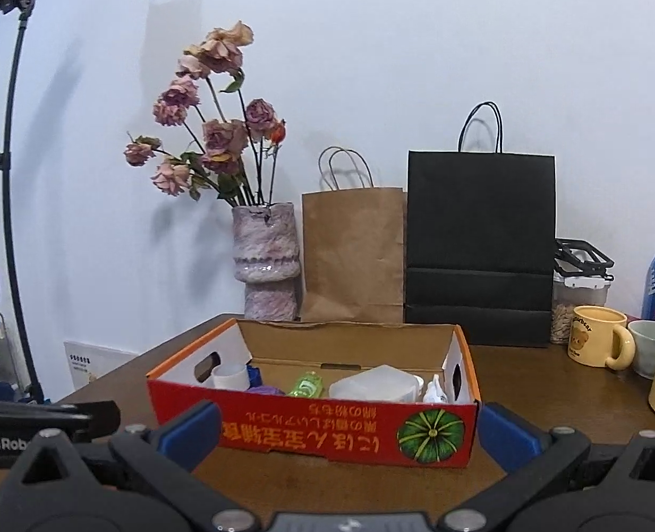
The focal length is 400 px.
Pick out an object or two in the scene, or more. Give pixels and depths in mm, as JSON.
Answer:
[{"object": "green bottle", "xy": [305, 385], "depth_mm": 442}, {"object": "red box", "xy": [315, 430], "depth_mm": 338}]

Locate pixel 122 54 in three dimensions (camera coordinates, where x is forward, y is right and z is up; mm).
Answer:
(952, -621, 656)

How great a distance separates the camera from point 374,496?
11.33 inches

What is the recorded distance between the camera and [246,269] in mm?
758

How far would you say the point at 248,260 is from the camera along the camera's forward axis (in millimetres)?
753

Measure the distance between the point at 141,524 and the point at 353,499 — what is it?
0.289 m

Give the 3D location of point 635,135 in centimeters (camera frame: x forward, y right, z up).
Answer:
(59.3, 61.6, 29.2)

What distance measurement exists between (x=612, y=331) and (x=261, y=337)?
0.549m

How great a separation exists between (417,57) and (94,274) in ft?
3.564

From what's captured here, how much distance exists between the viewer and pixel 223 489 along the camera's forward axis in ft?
0.988

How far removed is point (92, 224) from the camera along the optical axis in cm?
106.9

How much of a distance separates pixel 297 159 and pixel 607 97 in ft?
2.222

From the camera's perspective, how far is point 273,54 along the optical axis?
0.812m

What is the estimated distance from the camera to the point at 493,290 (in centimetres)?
62.6

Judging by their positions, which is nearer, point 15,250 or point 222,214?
point 222,214

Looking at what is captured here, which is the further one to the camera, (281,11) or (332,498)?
(281,11)

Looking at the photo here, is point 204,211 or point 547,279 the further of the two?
point 204,211

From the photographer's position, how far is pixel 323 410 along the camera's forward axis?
13.03 inches
